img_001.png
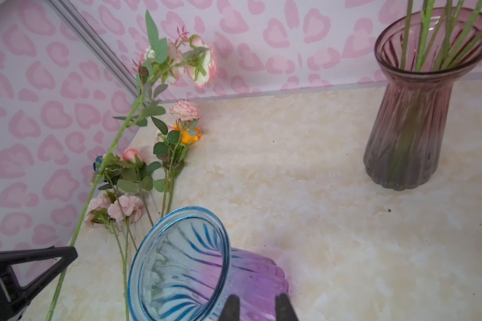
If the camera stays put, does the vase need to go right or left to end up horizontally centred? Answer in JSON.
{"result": "left"}

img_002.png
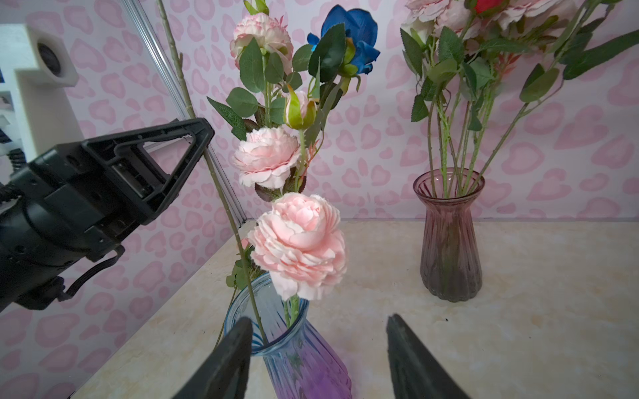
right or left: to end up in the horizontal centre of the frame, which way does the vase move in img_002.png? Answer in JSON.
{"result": "left"}

